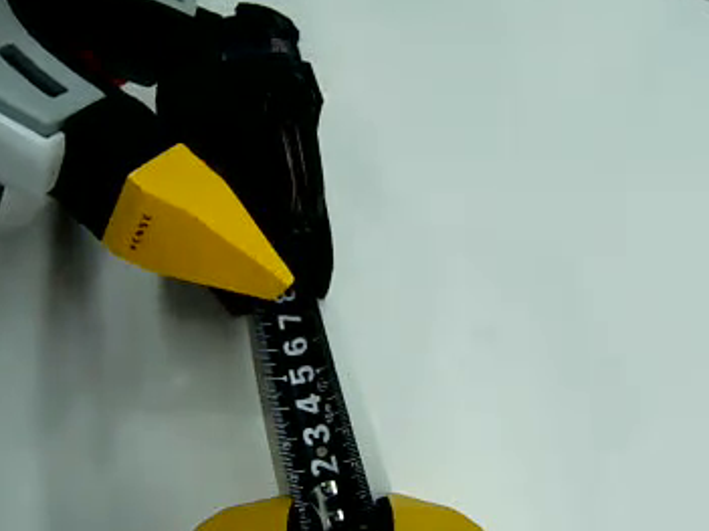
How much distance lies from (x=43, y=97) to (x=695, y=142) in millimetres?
347

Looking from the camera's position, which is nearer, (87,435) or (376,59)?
(87,435)

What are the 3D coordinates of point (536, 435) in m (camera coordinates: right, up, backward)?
(0.064, -0.058, -0.131)

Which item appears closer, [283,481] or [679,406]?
[283,481]

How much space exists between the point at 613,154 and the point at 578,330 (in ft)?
0.378

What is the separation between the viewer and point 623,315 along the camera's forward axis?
0.503 ft

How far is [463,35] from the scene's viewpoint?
0.836ft

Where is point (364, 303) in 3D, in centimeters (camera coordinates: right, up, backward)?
(0.4, -1.4, -15.5)

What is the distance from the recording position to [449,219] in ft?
0.573

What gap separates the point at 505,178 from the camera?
7.38 inches

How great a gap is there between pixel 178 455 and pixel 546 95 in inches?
10.22

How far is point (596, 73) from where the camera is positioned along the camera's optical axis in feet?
0.800

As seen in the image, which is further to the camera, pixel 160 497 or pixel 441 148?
pixel 441 148

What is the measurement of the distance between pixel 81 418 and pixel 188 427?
0.150 feet

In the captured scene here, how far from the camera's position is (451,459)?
127mm

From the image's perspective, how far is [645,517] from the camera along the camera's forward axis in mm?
112

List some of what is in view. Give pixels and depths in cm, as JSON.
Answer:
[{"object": "tape measure", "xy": [308, 402], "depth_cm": 11.5}]

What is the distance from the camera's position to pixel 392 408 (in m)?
0.136
